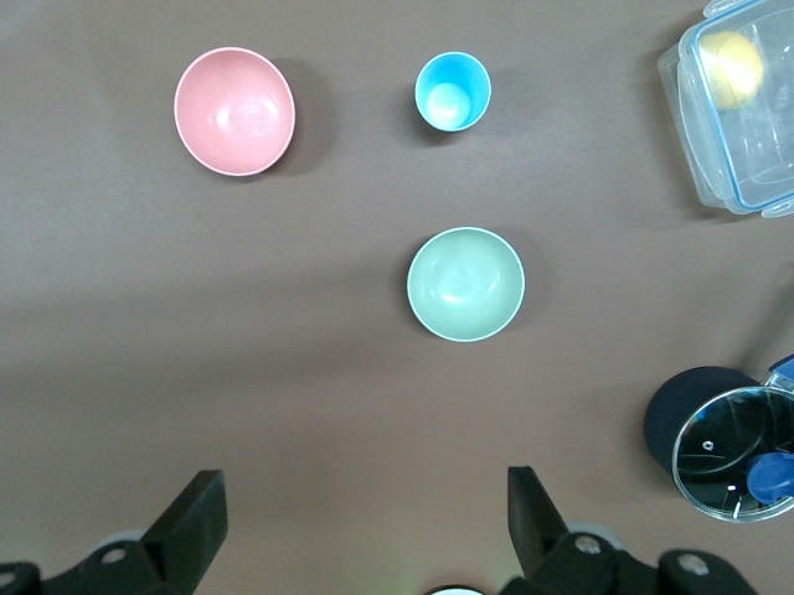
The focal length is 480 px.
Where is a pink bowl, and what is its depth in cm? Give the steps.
Position in the image: (232, 102)
Edges: (234, 47), (234, 175)
Span in pixels = 175 - 47 = 128 px
Actual span: about 13.7 cm
Distance = focal length * actual span / span in pixels = 480 * 13.7 / 128 = 51.4 cm
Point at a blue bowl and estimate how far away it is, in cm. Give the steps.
Position in the image: (453, 83)
Edges: (452, 52), (452, 130)
Span in pixels = 130 - 52 = 78 px
Actual span: about 8.8 cm
Distance = focal length * actual span / span in pixels = 480 * 8.8 / 78 = 54.2 cm
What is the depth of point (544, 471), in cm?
65.4
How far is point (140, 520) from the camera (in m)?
0.698
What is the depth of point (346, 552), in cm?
69.3
